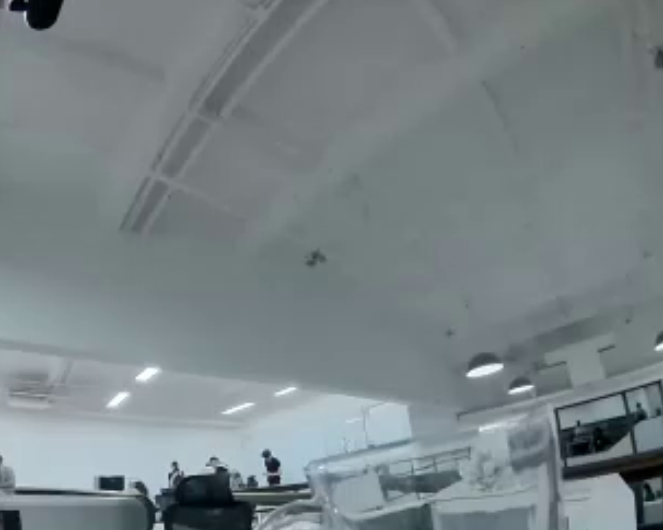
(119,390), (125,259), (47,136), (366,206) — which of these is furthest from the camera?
(119,390)

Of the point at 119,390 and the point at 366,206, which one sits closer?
the point at 366,206

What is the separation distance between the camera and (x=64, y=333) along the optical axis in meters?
2.002

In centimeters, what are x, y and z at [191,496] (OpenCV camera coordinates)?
(-64.1, 106.3, 119.2)

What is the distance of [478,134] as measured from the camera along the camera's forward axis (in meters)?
2.991

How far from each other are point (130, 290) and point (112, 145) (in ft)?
3.866

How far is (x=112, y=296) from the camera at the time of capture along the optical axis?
2399mm

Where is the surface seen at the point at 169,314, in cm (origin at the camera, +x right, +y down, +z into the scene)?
(-142.2, 37.8, 269.7)

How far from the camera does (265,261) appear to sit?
3.701 meters

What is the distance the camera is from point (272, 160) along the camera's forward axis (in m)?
2.803

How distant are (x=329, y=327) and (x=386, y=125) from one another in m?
2.279

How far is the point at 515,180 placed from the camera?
3.436 metres

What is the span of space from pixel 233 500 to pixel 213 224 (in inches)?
100.15

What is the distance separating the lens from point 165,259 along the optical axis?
2875 mm

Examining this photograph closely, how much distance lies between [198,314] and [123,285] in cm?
72.5

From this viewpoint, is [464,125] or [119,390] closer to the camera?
[464,125]

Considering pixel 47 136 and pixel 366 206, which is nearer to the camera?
pixel 47 136

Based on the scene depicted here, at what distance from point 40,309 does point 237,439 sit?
189.22 inches

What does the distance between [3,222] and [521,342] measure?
7669mm

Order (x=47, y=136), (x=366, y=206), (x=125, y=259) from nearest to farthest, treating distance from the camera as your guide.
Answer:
(x=47, y=136) < (x=125, y=259) < (x=366, y=206)

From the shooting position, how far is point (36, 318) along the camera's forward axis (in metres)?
1.897

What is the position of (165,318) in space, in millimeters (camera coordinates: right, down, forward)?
(-1448, 411, 2653)

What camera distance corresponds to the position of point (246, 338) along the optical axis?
3.154 m
